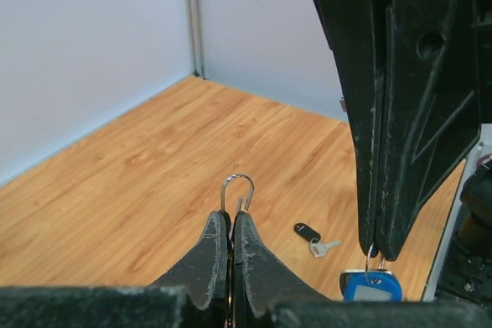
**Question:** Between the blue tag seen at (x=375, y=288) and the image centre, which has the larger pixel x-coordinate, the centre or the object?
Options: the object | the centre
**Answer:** the object

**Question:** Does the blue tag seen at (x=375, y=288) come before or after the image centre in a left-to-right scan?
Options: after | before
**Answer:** after

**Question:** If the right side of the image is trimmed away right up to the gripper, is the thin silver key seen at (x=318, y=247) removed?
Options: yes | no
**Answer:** yes

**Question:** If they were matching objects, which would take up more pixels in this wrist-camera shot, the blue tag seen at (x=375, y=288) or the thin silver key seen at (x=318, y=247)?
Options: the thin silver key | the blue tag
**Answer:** the blue tag

